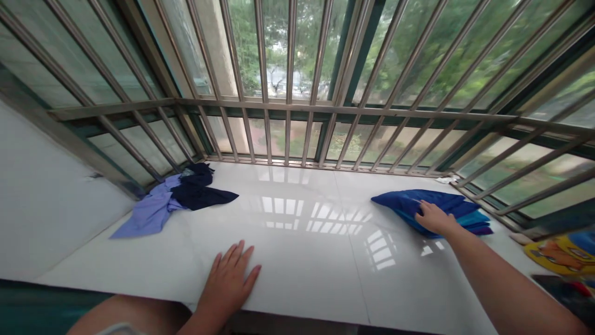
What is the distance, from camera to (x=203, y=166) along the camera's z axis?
792mm

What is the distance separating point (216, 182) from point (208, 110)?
650 mm

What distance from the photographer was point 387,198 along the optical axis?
1.965ft

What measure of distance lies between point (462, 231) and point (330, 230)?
49.45 inches

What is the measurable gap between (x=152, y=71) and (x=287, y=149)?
0.669m

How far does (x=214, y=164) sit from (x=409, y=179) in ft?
3.809

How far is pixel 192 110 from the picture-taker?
69.4cm

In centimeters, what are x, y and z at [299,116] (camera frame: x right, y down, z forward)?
(3.0, -27.5, 65.1)

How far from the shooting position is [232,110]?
730 millimetres

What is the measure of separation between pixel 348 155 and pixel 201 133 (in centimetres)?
428.2

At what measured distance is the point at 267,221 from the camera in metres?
1.579

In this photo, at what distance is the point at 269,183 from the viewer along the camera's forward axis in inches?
41.40

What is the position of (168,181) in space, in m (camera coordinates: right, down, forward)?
(-0.573, 0.110, 0.662)

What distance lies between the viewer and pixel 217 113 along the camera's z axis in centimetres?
71.2

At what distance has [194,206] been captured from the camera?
582 mm

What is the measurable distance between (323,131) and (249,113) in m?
0.382

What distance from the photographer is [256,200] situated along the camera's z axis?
1.249 m

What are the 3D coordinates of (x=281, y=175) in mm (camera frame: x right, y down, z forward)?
(-82, 112, 969)
